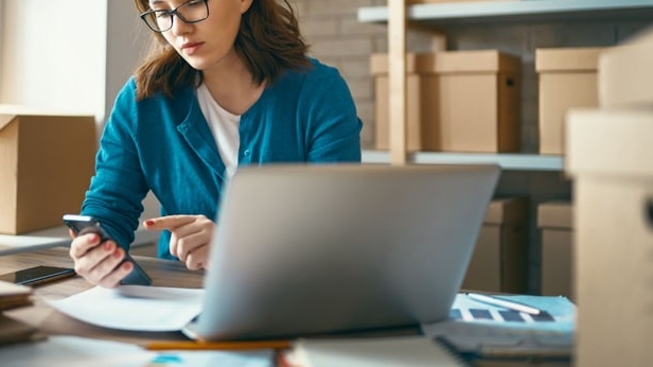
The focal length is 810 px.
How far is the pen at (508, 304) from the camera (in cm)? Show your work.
Edge pixels: (467, 294), (540, 312)
Real size parallel to the image plane ≈ 9.6 cm
Size in the image = √((540 - 467)² + (312 - 294)²) = 75 px
Distance from the camera = focal length × real size / size in the image = 810 × 9.6 / 75 = 103.7 cm
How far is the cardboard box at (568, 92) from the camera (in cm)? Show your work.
Edge pixels: (561, 47), (561, 154)
Real size parallel to the image plane ≈ 28.5 cm
Size in the image = 154 - 47 = 107 px
Distance from the camera = focal length × real size / size in the image = 810 × 28.5 / 107 = 215.7 cm
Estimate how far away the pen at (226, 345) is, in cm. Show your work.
Edge pixels: (142, 345), (291, 345)
Real size parallel to the image plane ≈ 14.7 cm
Size in the image = 291 - 142 = 149 px
Distance from the camera = focal length × real size / size in the image = 810 × 14.7 / 149 = 79.9 cm
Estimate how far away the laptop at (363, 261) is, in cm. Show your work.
Edge pixels: (189, 332), (499, 170)
Real size parallel to the image plane ≈ 34.0 cm
Size in the image = √((499 - 189)² + (332 - 170)²) = 350 px
Distance from the camera = focal length × real size / size in the image = 810 × 34.0 / 350 = 78.7 cm
